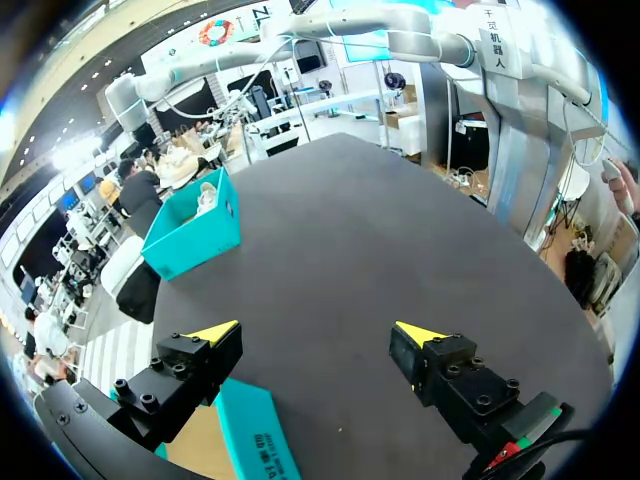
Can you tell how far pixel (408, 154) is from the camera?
Approximately 199 centimeters.
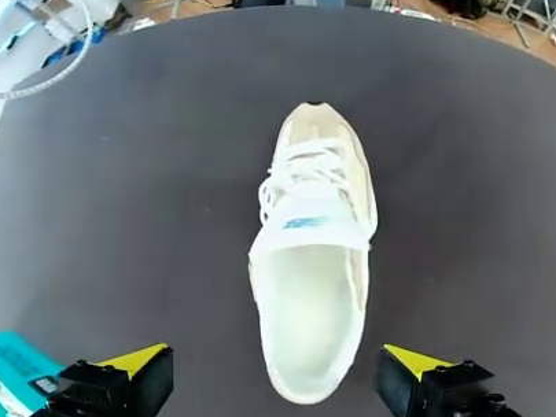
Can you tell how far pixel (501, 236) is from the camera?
Approximately 28 centimeters.
